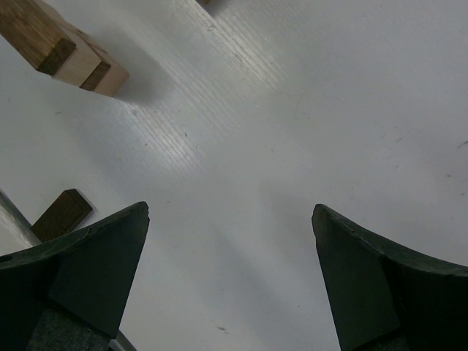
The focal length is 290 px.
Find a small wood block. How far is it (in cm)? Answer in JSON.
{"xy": [70, 208], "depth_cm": 28.3}
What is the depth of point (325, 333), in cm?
27.0
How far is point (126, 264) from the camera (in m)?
0.12
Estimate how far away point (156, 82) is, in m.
0.27
